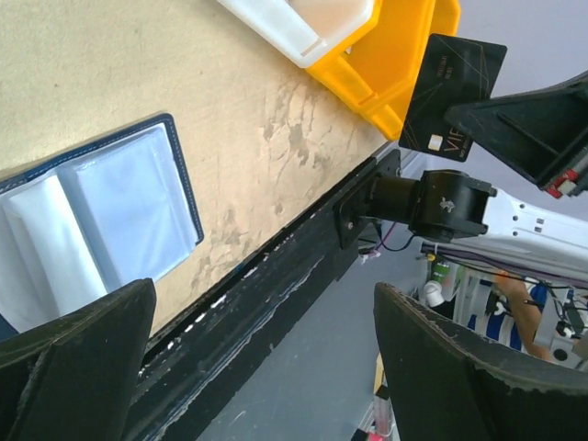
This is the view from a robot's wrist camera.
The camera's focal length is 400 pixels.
Input: The point at (x=457, y=79) — depth? Use a full sentence.
Output: The image puts the point at (x=457, y=79) at a depth of 29.4 cm.
Input: camera to the point at (x=94, y=421) longer than camera to the point at (x=207, y=87)? (yes/no)
Output: No.
Input: The point at (x=4, y=156) or the point at (x=333, y=55), farther from camera? Use a full sentence.
Output: Of the two, the point at (x=4, y=156) and the point at (x=333, y=55), the farther is the point at (x=333, y=55).
